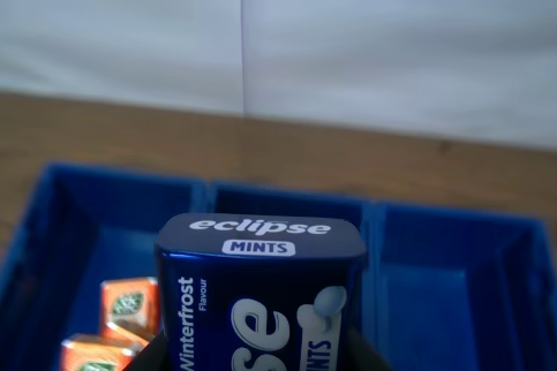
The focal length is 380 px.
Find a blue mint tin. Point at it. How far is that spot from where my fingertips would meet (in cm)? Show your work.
Where the fingertips would meet: pixel (268, 327), depth ≈ 9.9 cm
Blue mint tin: pixel (264, 311), depth ≈ 6.8 cm
Forward = object depth − fingertip depth = 6.8 − 9.9 = -3.1 cm
Right of the fingertips ≈ -0.1 cm
Down from the fingertips ≈ -1.2 cm
Straight-line distance = √(forward² + right² + down²) = √((-3.1)² + (-0.1)² + (-1.2)²) = 3.3 cm
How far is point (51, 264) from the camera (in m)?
0.23
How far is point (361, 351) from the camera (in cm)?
7.5
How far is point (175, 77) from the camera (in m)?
0.32
